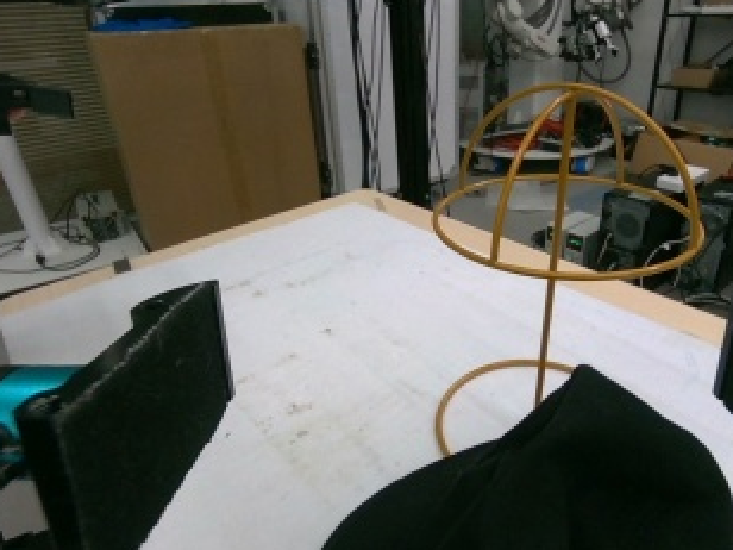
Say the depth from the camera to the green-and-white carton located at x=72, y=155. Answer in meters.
This photo doesn't show any green-and-white carton.
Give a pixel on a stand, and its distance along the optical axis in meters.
x=560, y=208, 0.32 m
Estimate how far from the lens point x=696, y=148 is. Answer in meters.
Approx. 2.22 m.
